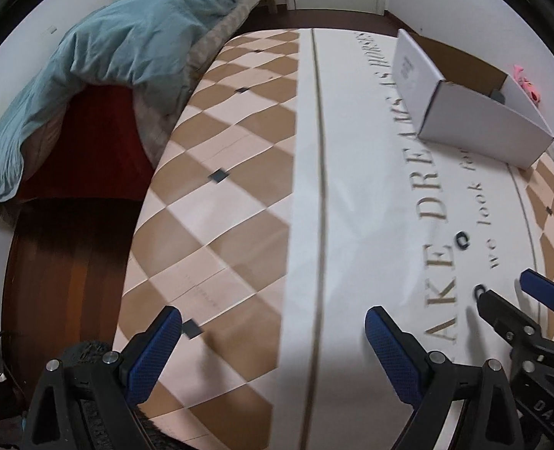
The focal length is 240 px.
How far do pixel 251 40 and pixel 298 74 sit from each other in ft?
0.536

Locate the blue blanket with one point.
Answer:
[98,69]

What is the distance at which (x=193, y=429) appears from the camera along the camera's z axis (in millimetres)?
108

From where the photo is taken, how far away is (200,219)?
172mm

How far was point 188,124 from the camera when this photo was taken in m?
0.222

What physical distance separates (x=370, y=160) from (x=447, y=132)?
90 millimetres

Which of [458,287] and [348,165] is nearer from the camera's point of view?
[458,287]

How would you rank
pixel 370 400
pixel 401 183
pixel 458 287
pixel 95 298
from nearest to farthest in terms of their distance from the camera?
1. pixel 370 400
2. pixel 458 287
3. pixel 401 183
4. pixel 95 298

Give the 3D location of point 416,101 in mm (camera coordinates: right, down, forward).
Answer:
(130, -118, 169)

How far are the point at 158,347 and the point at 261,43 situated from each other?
0.409 meters

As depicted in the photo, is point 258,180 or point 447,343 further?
point 258,180

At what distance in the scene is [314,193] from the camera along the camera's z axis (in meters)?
0.169

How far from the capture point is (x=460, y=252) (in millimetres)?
137

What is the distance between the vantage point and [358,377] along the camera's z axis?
4.56 inches

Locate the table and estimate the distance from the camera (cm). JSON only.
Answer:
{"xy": [232, 180], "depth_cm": 18.3}

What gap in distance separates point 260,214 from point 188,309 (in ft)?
0.275

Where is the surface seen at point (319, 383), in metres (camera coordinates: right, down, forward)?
(0.027, 0.095, 0.118)

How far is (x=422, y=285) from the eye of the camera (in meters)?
0.133

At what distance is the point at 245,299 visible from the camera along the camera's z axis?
0.473ft
